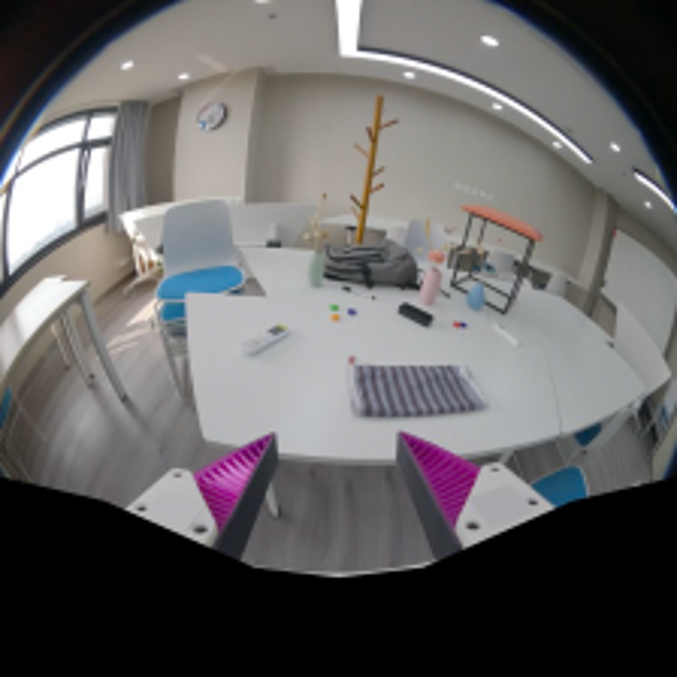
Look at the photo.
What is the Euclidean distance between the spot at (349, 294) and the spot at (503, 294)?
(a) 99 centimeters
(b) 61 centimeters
(a)

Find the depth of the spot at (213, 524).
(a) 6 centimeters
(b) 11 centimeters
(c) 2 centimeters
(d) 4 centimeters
(a)

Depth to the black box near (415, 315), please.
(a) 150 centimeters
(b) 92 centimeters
(b)

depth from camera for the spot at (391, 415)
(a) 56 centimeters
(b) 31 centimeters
(a)

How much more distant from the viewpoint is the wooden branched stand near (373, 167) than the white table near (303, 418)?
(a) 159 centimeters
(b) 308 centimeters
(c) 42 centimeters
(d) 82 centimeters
(d)

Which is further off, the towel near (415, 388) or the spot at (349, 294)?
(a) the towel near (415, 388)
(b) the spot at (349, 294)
(b)

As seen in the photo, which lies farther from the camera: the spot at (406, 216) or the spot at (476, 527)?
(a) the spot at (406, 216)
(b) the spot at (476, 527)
(a)

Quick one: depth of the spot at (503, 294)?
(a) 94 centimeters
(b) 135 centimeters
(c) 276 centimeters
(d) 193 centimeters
(b)

